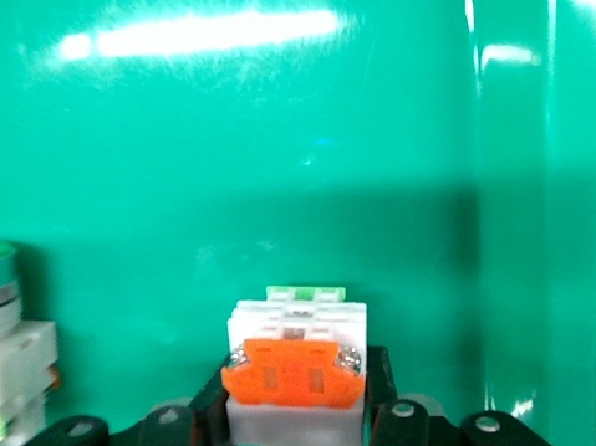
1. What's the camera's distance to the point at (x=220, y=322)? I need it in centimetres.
16.4
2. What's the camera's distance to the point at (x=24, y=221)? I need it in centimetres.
16.2
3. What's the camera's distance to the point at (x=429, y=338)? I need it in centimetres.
15.7
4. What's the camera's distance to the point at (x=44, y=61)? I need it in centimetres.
15.1
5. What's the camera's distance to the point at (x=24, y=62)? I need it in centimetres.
15.2
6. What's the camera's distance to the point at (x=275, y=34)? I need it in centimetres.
14.3
